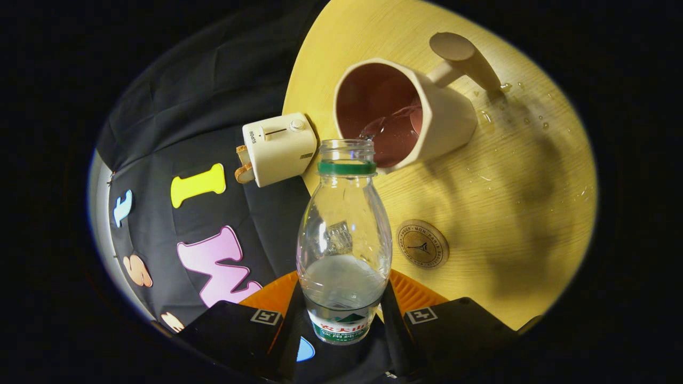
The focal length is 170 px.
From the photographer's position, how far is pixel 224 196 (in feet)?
1.93

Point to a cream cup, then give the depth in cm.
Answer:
[413, 117], 15.8 cm

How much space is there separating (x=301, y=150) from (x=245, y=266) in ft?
1.60

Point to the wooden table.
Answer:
[513, 214]

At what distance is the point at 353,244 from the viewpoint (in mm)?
90

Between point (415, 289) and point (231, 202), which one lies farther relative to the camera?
point (231, 202)

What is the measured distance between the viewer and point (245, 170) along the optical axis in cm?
38.2

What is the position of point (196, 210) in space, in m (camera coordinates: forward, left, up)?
(0.519, 0.610, -0.056)

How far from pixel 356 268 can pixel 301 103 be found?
516 mm

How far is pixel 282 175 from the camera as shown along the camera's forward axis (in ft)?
1.45

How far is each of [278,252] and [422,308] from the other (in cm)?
58.4

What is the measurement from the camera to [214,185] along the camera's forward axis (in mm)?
589

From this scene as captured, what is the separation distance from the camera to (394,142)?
0.478 feet

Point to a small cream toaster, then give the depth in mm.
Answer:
(277, 148), 340 mm

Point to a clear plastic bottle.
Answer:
(344, 240)

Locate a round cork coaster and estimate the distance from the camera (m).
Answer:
(421, 243), 0.251 m

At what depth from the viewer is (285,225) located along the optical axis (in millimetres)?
613

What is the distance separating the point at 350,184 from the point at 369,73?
9.4 cm

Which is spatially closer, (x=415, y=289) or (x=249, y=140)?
(x=415, y=289)

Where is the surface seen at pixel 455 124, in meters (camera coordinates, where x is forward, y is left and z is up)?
(0.085, -0.070, 0.055)

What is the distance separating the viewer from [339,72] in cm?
23.0

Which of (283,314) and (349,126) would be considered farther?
(349,126)
